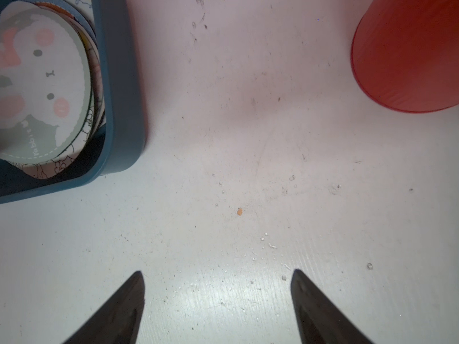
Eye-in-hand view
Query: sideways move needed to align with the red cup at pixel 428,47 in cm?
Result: right 11.1 cm
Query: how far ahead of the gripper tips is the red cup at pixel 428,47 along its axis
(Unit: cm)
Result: 5.8 cm
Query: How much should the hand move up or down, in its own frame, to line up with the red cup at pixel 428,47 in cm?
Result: up 9.7 cm
